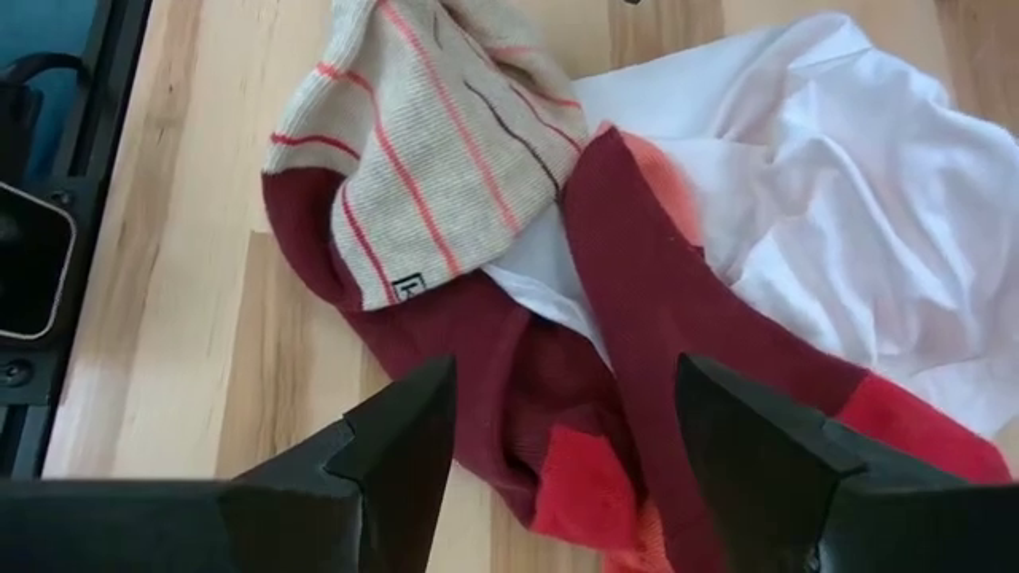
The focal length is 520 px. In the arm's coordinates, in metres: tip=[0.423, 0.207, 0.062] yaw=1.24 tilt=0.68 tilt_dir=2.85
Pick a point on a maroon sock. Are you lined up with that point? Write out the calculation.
Maroon sock: pixel (671, 312)
Going straight down, the gripper lands at: (558, 399)
Gap right in the image: about 0.032 m
Gap up in the image: about 0.023 m
Image right, in the arm's axes = (cos(yaw), sin(yaw)) = (cos(1.24), sin(1.24)) = (0.325, 0.946)
Image up, in the arm's axes = (-sin(yaw), cos(yaw)) = (-0.946, 0.325)
Move = gap right * image right + gap up * image up = 0.032 * (0.325, 0.946) + 0.023 * (-0.946, 0.325) = (-0.011, 0.038) m
Goal = tip + move = (0.423, 0.207) + (-0.011, 0.038) = (0.412, 0.245) m
Distance to move = sqrt((-0.011)^2 + 0.038^2) = 0.040 m
Lined up (within 0.02 m)? 0.040 >= 0.02, so no
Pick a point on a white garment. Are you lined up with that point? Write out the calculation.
White garment: pixel (854, 180)
Going straight down, the gripper lands at: (558, 399)
Gap right in the image: about 0.079 m
Gap up in the image: about 0.054 m
Image right, in the arm's axes = (cos(yaw), sin(yaw)) = (cos(1.24), sin(1.24)) = (0.325, 0.946)
Image up, in the arm's axes = (-sin(yaw), cos(yaw)) = (-0.946, 0.325)
Move = gap right * image right + gap up * image up = 0.079 * (0.325, 0.946) + 0.054 * (-0.946, 0.325) = (-0.025, 0.092) m
Goal = tip + move = (0.423, 0.207) + (-0.025, 0.092) = (0.398, 0.299) m
Distance to move = sqrt((-0.025)^2 + 0.092^2) = 0.095 m
Lined up (within 0.02 m)? 0.095 >= 0.02, so no
